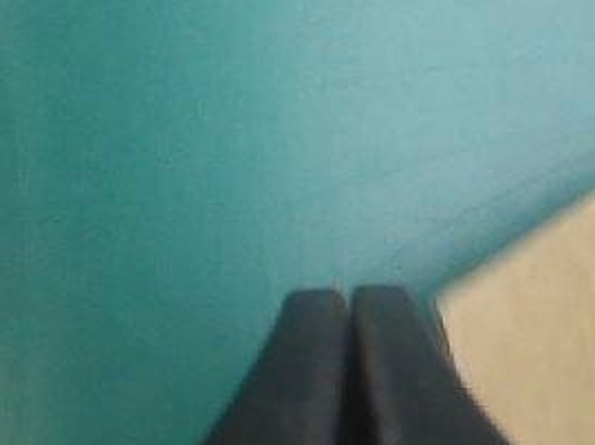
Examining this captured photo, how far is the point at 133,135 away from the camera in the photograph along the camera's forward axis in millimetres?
323

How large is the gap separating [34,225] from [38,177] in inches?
0.55

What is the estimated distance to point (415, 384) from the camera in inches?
3.77

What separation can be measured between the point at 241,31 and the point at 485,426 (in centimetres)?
25.1

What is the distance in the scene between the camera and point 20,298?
0.315 m

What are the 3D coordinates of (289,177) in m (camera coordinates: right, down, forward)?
(-0.002, -0.013, 0.321)

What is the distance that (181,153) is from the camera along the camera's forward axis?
32.3cm

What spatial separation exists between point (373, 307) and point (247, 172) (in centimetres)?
21.3

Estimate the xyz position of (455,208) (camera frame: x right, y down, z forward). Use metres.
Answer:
(0.046, -0.004, 0.319)

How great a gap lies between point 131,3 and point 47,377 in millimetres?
111

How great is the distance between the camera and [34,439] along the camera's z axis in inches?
12.23

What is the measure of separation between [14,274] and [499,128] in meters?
0.146

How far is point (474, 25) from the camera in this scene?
326 mm

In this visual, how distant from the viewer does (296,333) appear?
10.6 centimetres

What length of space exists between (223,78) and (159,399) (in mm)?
94

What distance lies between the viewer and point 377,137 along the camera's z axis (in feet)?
1.056

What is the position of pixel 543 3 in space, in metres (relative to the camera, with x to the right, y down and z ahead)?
(0.076, -0.067, 0.328)

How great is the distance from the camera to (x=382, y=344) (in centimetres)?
10.2
